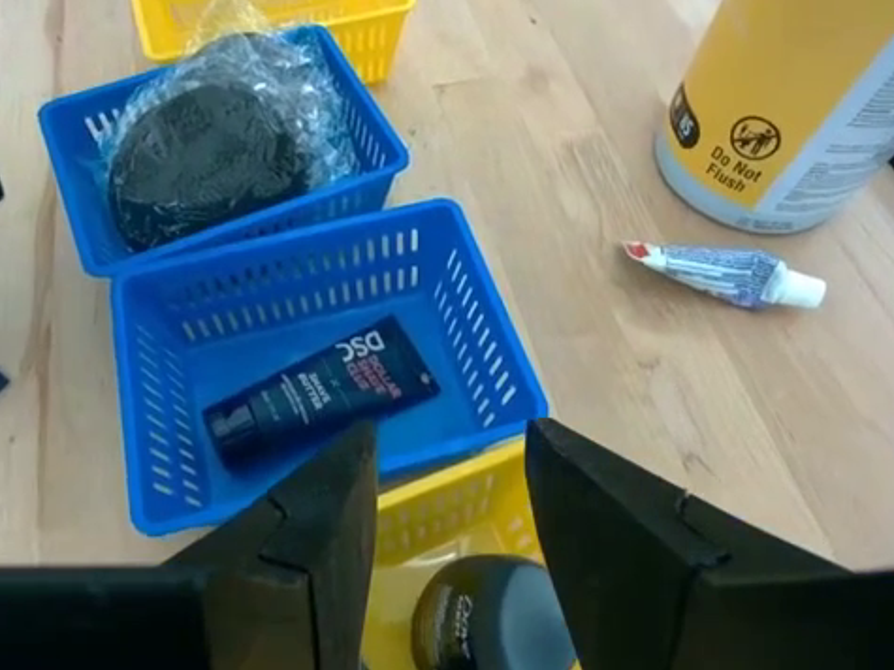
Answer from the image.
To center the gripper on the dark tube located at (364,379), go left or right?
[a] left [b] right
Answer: a
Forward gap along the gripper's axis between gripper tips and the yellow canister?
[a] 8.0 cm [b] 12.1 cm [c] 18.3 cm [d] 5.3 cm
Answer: c
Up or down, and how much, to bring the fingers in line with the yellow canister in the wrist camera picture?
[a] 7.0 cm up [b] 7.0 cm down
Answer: a
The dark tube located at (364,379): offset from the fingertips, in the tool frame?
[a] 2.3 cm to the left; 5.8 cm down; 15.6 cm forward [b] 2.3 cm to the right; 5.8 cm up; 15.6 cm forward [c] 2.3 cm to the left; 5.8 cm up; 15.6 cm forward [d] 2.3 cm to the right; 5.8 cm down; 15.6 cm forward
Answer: a
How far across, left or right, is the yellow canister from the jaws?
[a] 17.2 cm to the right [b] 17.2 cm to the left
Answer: a
